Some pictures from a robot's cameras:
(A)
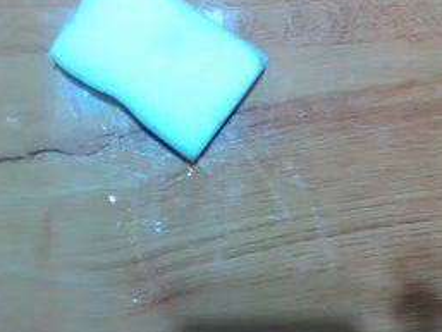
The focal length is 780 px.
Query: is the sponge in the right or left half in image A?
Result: left
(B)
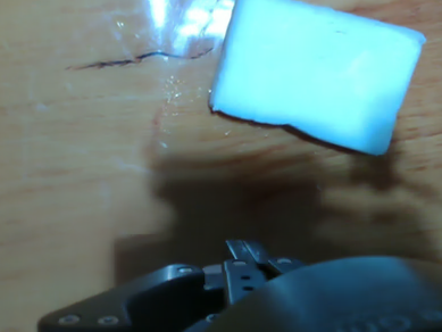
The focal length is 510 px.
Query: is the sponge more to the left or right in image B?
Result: right
